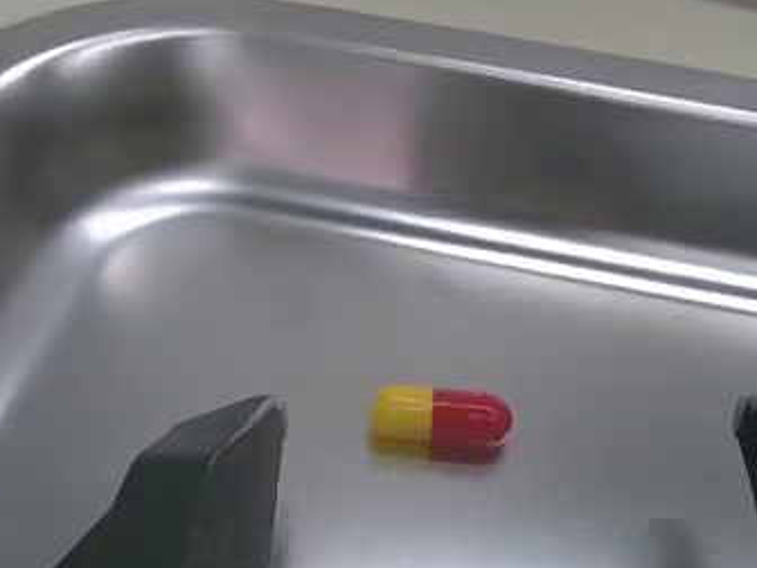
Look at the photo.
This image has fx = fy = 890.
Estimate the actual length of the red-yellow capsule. 1.8 centimeters.
